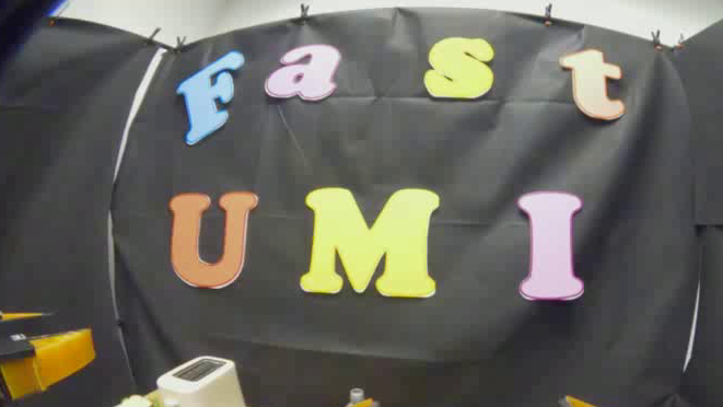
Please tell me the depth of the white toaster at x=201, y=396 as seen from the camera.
It's about 62.2 cm away.
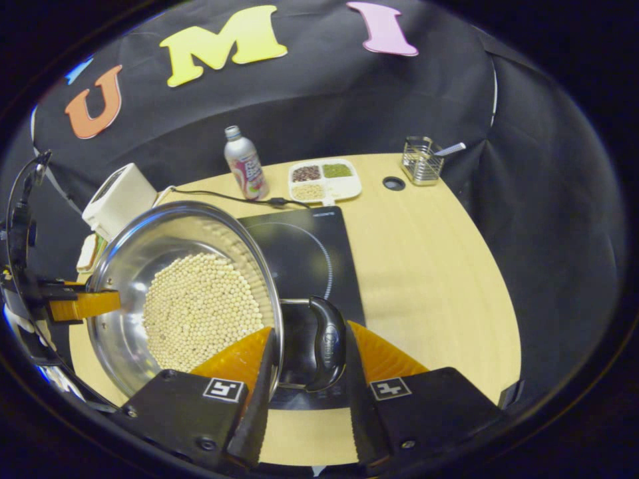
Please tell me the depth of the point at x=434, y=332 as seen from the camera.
It's about 26.0 cm away.
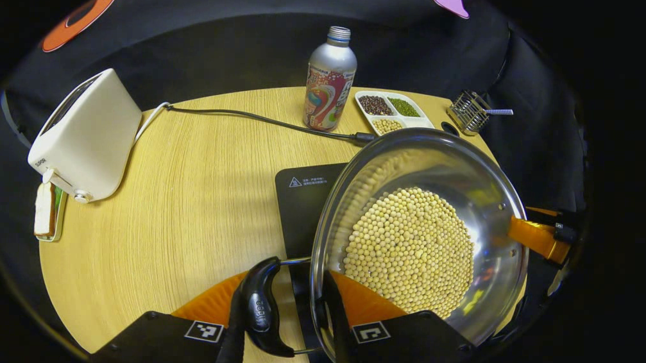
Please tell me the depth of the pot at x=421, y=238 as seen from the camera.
It's about 18.4 cm away.
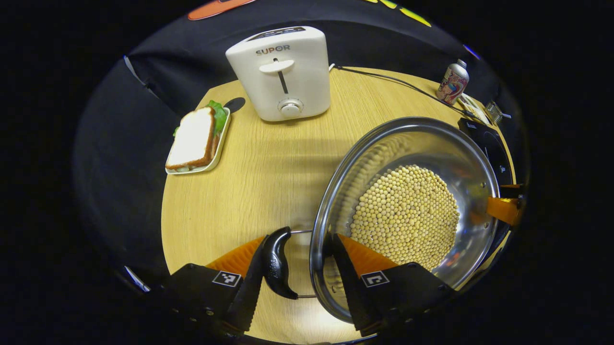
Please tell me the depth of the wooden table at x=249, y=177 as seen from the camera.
It's about 20.2 cm away.
